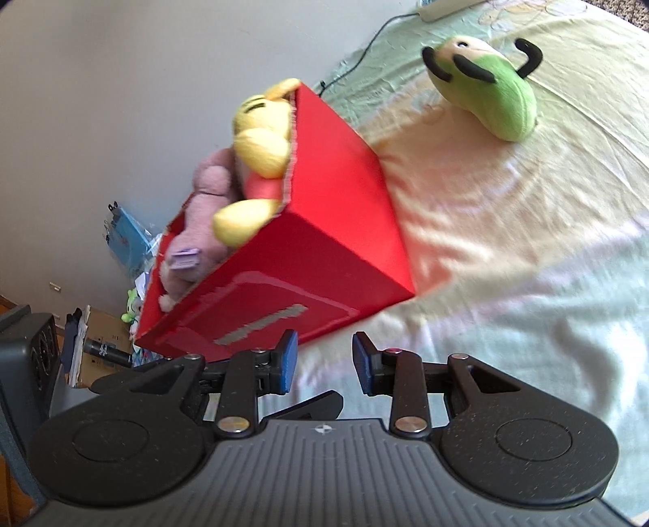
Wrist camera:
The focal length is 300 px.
Which sits closer to the camera, the point at (x=328, y=278) or the point at (x=223, y=164), in this frame? Tell me briefly. -> It looks like the point at (x=328, y=278) is nearer.
Say the depth of the point at (x=479, y=73). Tell me briefly. -> Around 16.6cm.
the point at (x=360, y=359) vs the point at (x=329, y=400), which is further away
Tell me briefly. -> Probably the point at (x=329, y=400).
Give the depth of the point at (x=508, y=266) relative to the camera. Tell me briefly. -> 17.6cm, roughly.
distance from camera to the point at (x=321, y=298)? Tell me briefly. -> Looks like 21.8cm.
Can you measure the point at (x=328, y=278) to the point at (x=223, y=164)? Tell me briefly. -> approx 15.0cm
